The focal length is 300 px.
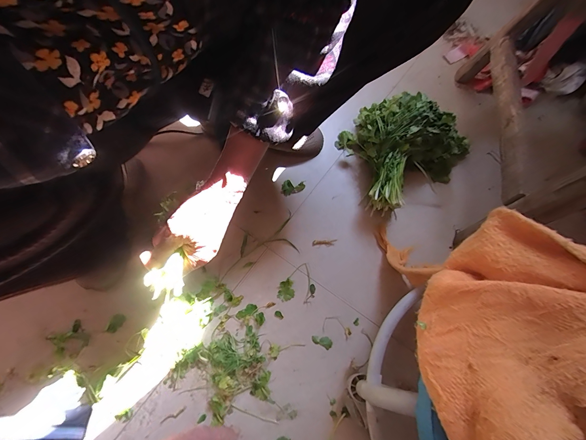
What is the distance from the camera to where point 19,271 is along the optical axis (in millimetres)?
221

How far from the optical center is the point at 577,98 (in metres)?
0.626

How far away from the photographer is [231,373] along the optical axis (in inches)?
16.23

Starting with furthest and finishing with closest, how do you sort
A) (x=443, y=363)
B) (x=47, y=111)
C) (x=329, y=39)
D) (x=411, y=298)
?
1. (x=411, y=298)
2. (x=329, y=39)
3. (x=443, y=363)
4. (x=47, y=111)

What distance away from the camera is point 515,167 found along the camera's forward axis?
43.2 cm

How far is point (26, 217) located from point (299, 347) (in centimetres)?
35.1

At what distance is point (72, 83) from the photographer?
0.167 m

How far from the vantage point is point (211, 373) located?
41.0cm

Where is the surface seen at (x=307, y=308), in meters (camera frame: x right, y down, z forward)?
(0.022, 0.135, 0.455)

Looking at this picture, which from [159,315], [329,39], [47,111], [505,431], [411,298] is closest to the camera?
[47,111]

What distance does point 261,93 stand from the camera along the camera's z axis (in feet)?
0.835

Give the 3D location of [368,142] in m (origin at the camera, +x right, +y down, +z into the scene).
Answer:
(0.138, -0.142, 0.545)

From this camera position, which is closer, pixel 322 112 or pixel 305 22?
pixel 305 22

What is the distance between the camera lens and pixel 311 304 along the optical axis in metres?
0.456

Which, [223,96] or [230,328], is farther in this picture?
[230,328]

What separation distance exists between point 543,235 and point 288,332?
328mm

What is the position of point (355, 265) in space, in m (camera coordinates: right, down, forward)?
(0.103, 0.074, 0.487)

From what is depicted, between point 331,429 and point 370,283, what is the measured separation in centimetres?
20.7

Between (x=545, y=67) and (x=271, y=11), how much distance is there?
0.745 m

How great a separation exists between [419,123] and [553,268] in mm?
332

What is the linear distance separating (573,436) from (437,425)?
76mm

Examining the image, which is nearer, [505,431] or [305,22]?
[505,431]

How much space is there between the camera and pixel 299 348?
1.412 ft
